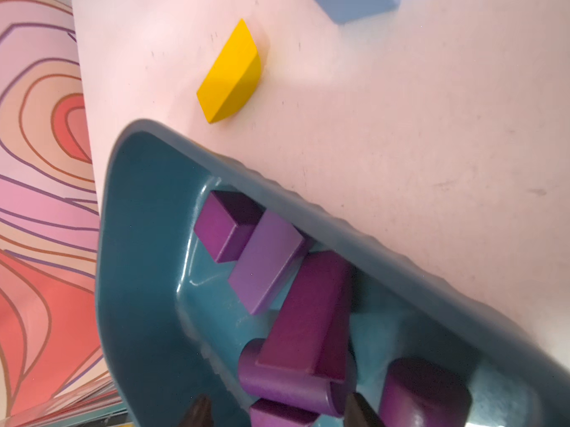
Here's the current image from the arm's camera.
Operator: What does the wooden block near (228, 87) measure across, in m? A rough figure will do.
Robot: 0.03 m
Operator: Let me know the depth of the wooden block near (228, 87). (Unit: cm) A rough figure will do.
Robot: 18 cm
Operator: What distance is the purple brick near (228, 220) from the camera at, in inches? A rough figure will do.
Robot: 6 in
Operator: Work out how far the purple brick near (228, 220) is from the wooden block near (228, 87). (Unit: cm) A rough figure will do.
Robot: 8 cm
